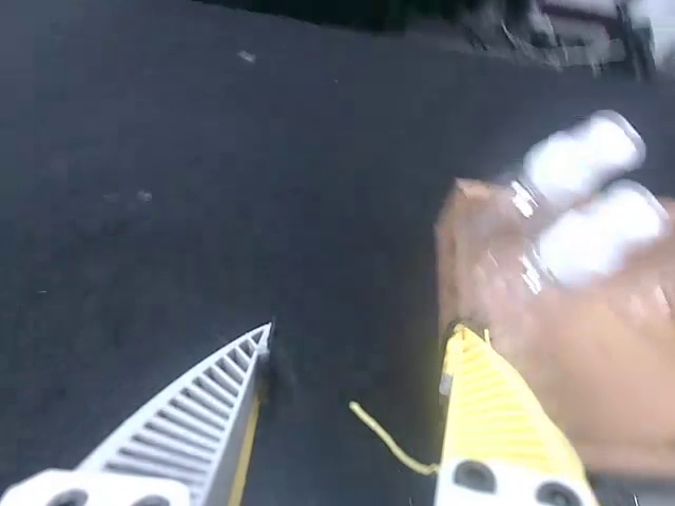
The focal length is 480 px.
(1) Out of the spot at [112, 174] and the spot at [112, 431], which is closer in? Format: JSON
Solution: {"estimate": "spot at [112, 431]"}
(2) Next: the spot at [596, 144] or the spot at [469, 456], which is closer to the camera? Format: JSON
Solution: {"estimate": "spot at [469, 456]"}
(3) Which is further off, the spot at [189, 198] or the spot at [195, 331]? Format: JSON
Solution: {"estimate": "spot at [189, 198]"}
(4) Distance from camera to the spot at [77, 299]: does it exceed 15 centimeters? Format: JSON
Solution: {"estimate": true}
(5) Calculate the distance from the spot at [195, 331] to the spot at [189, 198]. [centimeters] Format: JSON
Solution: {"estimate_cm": 9.9}
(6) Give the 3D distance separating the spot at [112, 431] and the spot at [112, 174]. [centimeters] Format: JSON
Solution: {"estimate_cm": 17.9}
